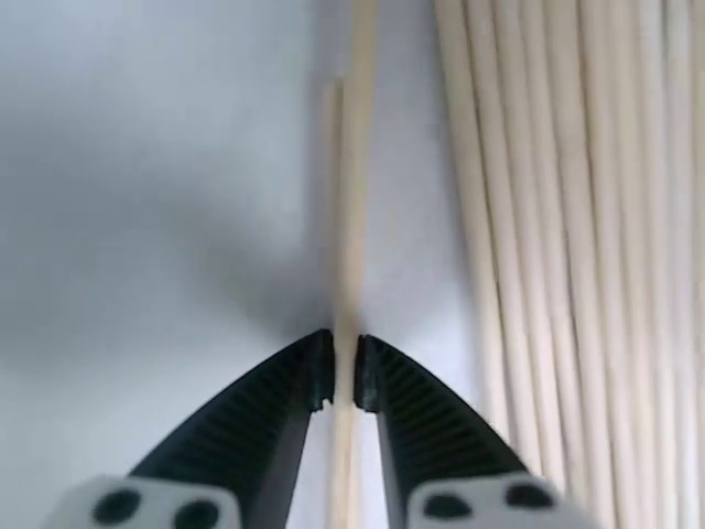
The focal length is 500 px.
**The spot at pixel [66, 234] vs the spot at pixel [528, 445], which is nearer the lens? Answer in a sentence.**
Out of the spot at pixel [66, 234] and the spot at pixel [528, 445], closest to the camera is the spot at pixel [66, 234].

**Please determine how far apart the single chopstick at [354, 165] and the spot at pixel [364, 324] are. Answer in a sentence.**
The estimated distance from the spot at pixel [364, 324] to the single chopstick at [354, 165] is 4.5 centimetres.

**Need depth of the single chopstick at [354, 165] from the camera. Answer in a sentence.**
In this image, the depth of the single chopstick at [354, 165] is roughly 13.0 centimetres.

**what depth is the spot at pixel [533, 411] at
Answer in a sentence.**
Measured from the camera, the spot at pixel [533, 411] is 14.8 centimetres away.

